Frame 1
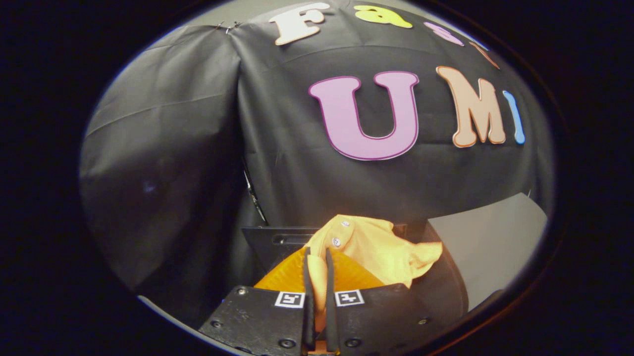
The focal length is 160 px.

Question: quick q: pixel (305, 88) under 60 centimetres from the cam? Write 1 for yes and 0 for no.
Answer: 1

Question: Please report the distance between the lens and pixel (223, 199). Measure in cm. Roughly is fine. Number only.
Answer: 40

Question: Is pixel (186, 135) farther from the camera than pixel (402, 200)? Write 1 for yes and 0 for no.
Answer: 0

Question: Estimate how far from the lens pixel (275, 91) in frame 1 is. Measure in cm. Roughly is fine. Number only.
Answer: 42

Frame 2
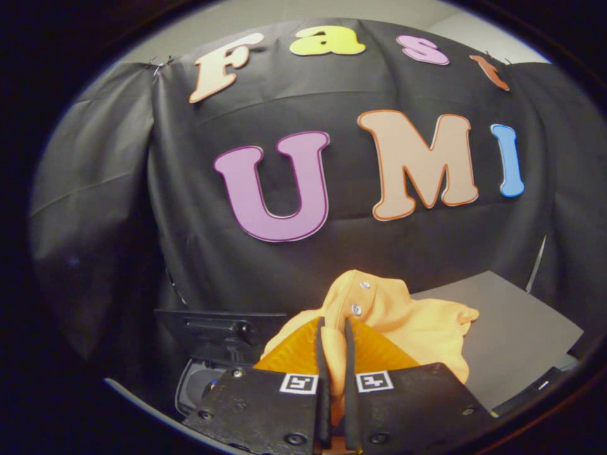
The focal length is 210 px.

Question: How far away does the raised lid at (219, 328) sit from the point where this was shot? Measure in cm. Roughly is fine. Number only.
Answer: 34

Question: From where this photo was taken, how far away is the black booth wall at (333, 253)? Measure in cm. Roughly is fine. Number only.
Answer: 54

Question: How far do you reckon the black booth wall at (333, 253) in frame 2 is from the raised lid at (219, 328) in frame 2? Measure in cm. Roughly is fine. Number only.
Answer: 36

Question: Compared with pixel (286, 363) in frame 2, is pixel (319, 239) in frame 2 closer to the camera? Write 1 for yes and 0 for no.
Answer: 0

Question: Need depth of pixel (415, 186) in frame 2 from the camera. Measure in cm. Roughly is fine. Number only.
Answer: 43

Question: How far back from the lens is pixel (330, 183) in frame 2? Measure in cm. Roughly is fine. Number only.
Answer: 48

